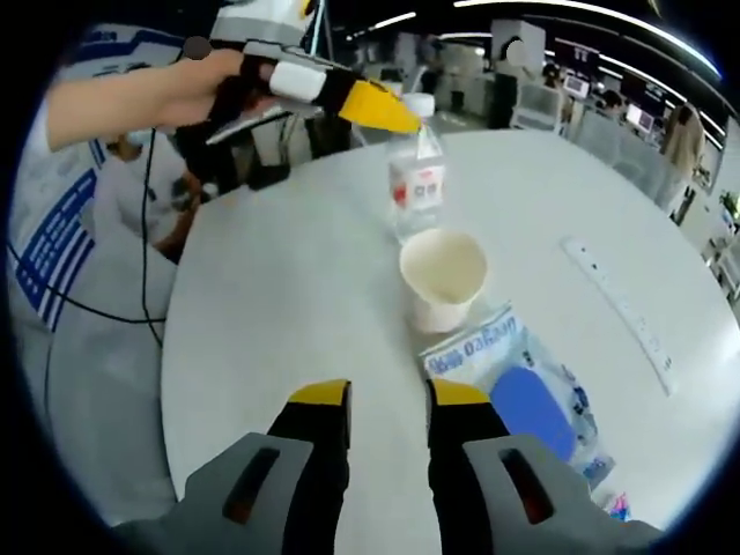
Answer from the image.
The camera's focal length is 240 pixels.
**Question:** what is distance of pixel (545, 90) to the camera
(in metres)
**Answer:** 1.404 metres from the camera.

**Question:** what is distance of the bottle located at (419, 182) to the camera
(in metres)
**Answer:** 0.221 metres from the camera.

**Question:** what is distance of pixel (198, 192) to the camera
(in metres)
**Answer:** 0.757 metres from the camera.

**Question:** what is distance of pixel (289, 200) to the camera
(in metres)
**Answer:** 0.399 metres from the camera.

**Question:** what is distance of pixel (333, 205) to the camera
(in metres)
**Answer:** 0.374 metres from the camera.

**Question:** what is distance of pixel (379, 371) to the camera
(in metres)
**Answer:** 0.200 metres from the camera.

